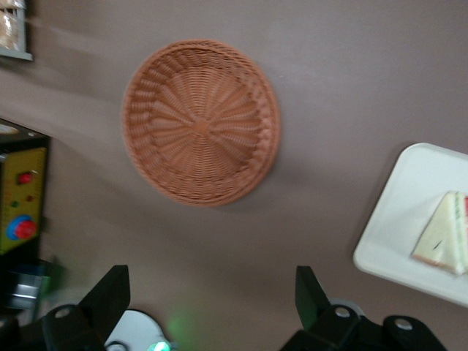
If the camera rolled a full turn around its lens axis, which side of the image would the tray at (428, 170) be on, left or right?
right

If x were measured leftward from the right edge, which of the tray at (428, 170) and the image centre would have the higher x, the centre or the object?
the centre

